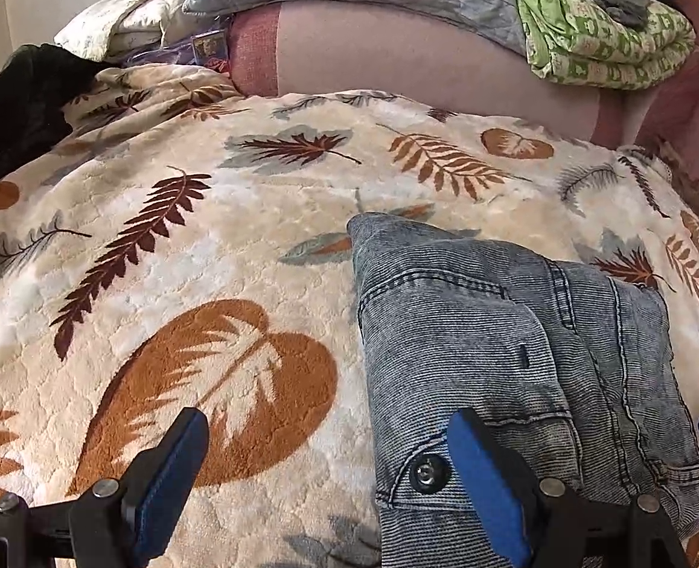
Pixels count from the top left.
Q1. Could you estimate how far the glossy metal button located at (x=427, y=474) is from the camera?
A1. about 11.5 cm

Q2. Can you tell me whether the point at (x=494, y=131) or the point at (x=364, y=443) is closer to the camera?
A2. the point at (x=364, y=443)

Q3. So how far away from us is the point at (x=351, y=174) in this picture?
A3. about 35.6 cm

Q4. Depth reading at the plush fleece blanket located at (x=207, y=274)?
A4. about 24.5 cm

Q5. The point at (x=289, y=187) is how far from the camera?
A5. about 32.9 cm

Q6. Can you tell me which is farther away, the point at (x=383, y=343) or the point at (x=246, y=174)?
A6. the point at (x=246, y=174)

